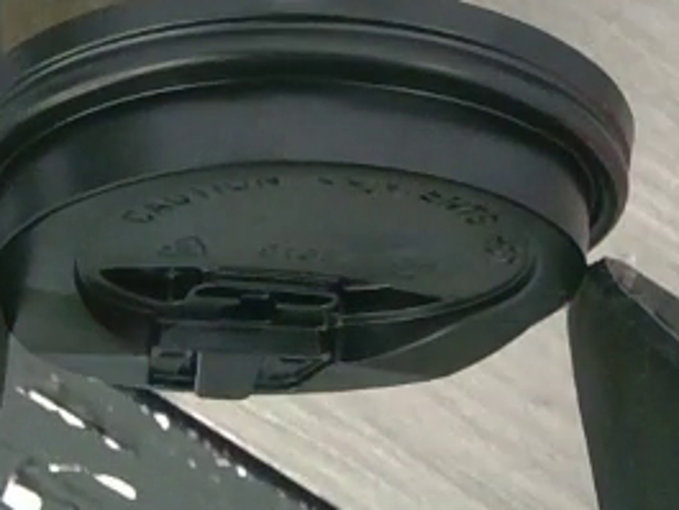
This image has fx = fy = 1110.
Input: Please report the distance between the lens and the surface at <90, 495>. (in inches)
Output: approx. 15.1 inches
Input: Any idea how far the surface at <477, 485> is from the surface at <652, 375>? (in inches)
Output: approx. 10.5 inches
Input: Check whether the distance from the camera to the surface at <334, 321> is below 9.1 inches.
Output: yes
